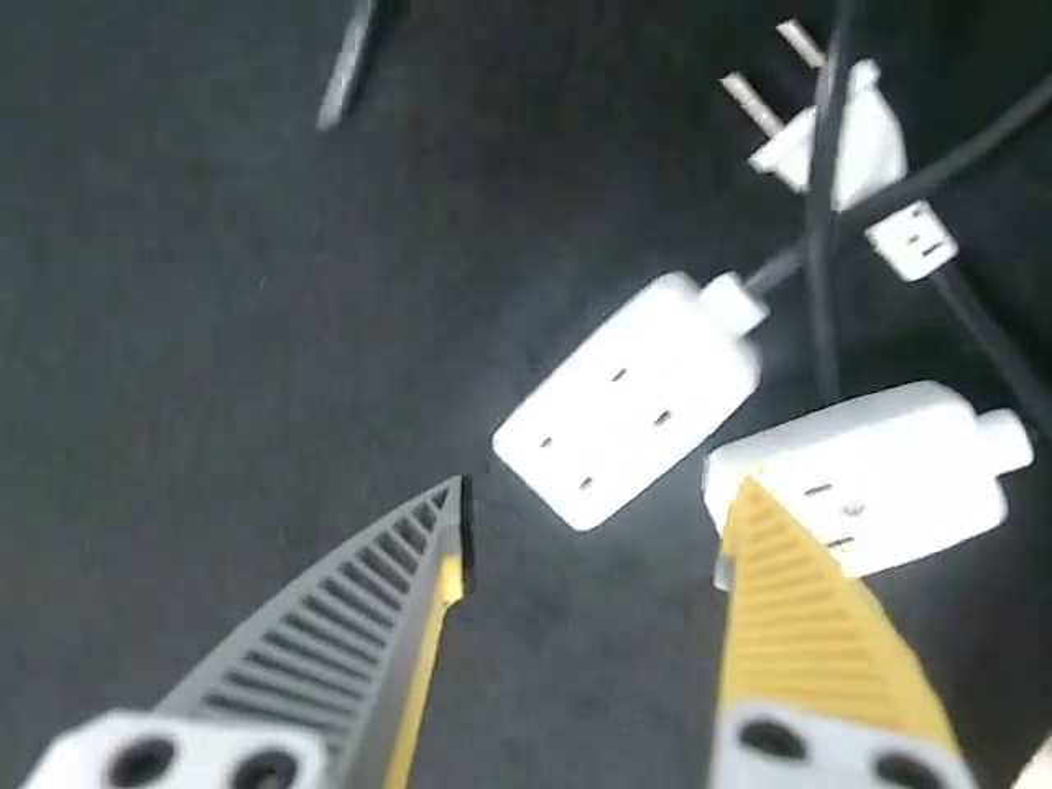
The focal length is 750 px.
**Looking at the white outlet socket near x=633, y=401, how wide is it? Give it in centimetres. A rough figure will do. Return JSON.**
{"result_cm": 3}

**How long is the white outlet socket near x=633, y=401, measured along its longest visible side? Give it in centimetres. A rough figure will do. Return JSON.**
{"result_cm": 6}

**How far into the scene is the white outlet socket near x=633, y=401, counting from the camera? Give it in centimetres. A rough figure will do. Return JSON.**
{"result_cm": 15}

